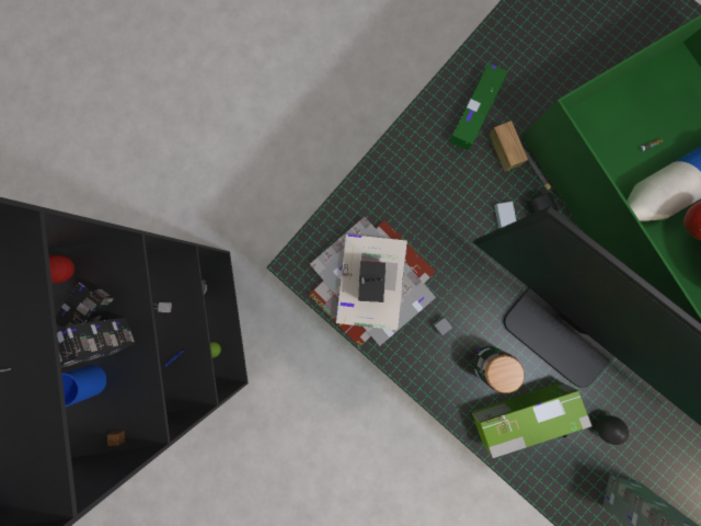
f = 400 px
Of pixel (439, 44) and the box at (530, 419), the one sitting further away is pixel (439, 44).
Of the monitor at (596, 309) and the bottle at (668, 189), the one sitting further away is the bottle.
Of pixel (210, 69) and pixel (634, 158), the one sitting further away is pixel (210, 69).
Of pixel (699, 399) and pixel (420, 281), the one sitting further away is pixel (420, 281).
Measured from the camera, pixel (115, 457) is 91.9cm away.
The image puts pixel (355, 273) at a depth of 83.5cm.
From the monitor at (596, 309) to the box at (530, 419) it is 28.3cm.
